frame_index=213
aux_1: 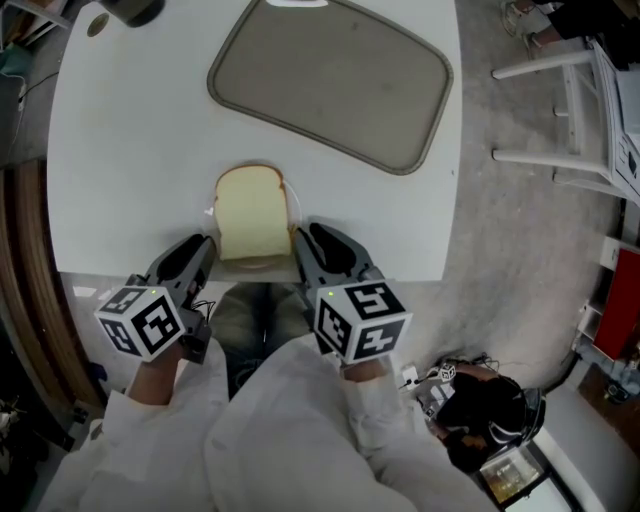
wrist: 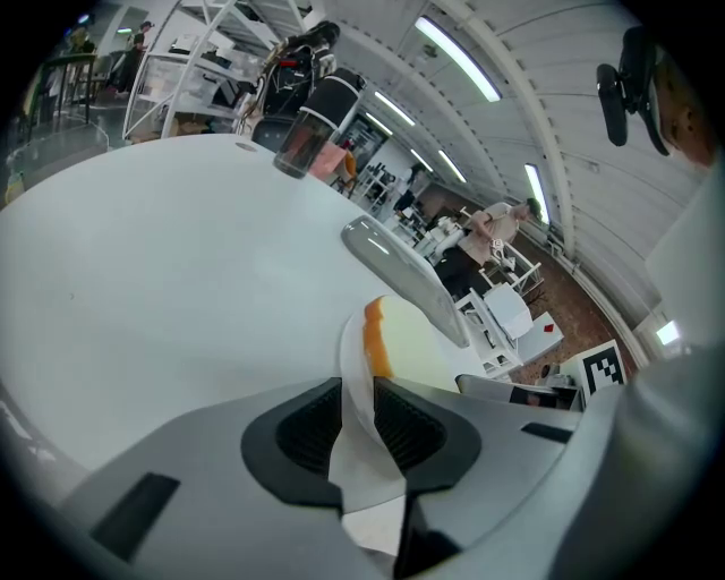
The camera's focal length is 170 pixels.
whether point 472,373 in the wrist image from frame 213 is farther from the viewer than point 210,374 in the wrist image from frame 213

Yep.

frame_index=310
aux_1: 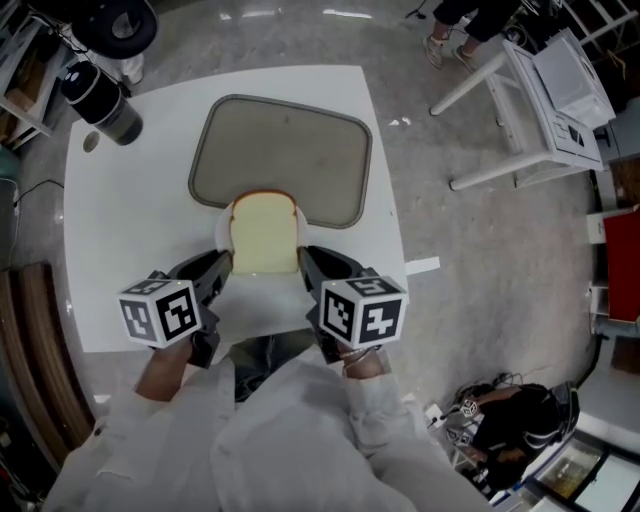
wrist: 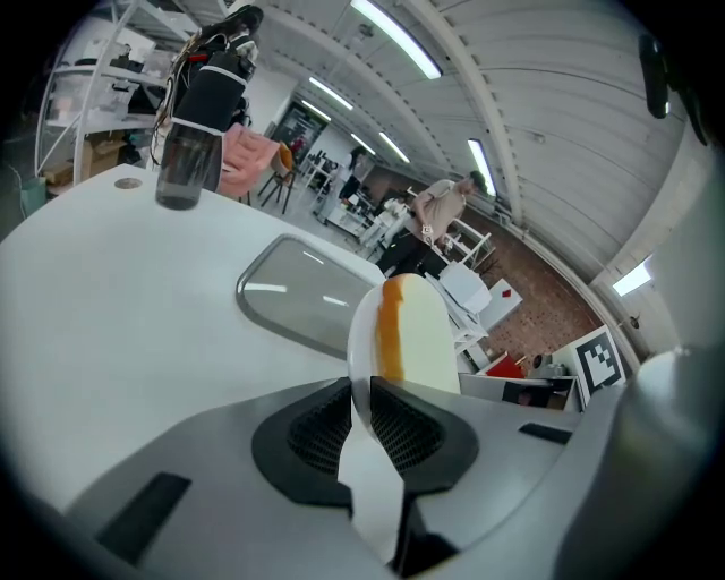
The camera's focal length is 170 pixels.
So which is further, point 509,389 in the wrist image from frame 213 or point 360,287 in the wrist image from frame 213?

point 360,287 in the wrist image from frame 213

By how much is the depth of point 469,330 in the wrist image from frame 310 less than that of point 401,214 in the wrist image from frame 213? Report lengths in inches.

98.3

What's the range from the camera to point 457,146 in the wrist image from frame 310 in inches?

101.7

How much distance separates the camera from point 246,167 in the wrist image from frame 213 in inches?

9.3

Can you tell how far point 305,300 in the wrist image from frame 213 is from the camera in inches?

5.9

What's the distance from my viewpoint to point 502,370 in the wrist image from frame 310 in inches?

87.0

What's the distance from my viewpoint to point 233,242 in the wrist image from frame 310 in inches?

9.5

